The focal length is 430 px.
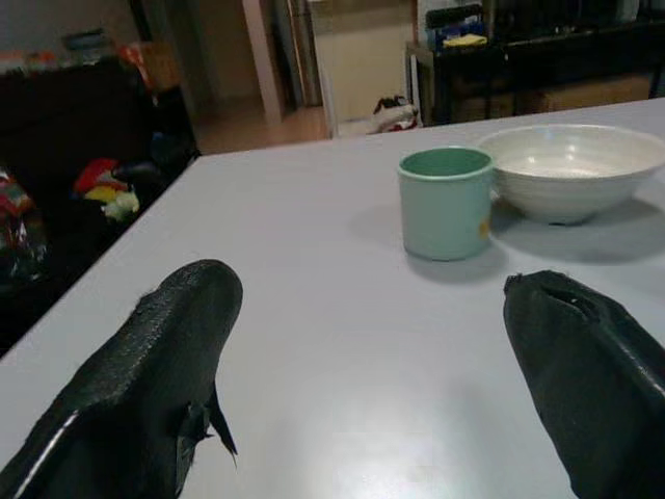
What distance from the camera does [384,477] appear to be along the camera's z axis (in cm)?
21.4

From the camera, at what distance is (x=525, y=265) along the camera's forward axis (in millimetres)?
361

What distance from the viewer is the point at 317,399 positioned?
262 millimetres

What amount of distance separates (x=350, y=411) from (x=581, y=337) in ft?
0.65

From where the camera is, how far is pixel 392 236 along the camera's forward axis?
429mm

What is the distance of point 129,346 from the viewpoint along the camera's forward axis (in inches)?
2.54

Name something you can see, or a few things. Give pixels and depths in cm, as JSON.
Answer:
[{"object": "cup", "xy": [447, 203], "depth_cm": 33.6}]

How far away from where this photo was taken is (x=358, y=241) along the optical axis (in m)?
0.43

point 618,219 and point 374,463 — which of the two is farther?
point 618,219

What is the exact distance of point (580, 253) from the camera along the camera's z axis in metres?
0.36

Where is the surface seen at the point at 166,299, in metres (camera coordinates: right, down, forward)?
(-0.031, 0.009, 0.077)

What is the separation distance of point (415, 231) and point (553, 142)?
216 millimetres

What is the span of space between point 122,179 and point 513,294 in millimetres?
1349

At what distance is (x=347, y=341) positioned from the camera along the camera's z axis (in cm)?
30.5

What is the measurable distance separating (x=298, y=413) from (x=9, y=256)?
122.8cm

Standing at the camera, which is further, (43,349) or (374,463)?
(43,349)

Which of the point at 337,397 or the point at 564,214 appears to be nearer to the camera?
the point at 337,397

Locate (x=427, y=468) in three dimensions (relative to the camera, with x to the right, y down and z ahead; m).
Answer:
(0.046, 0.110, 0.215)
